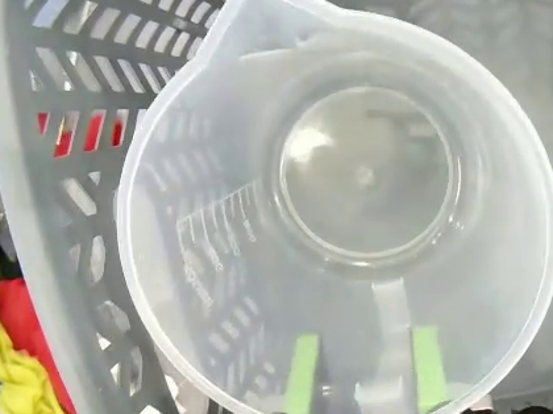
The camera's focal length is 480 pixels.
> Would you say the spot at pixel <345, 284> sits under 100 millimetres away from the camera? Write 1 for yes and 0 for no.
0
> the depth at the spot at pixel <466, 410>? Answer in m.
About 0.100 metres.
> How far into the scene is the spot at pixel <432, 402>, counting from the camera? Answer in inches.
Around 3.8 inches.
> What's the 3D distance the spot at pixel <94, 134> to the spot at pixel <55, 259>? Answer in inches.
Roughly 1.6 inches in a straight line.
